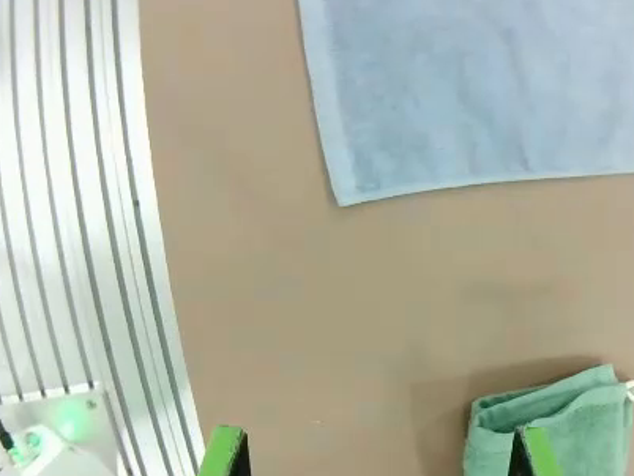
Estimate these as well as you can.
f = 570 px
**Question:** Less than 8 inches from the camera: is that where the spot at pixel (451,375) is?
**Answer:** no

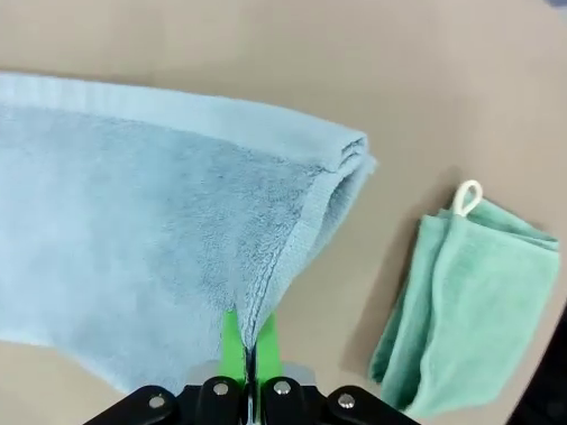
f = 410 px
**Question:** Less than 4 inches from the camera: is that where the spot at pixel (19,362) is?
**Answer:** no

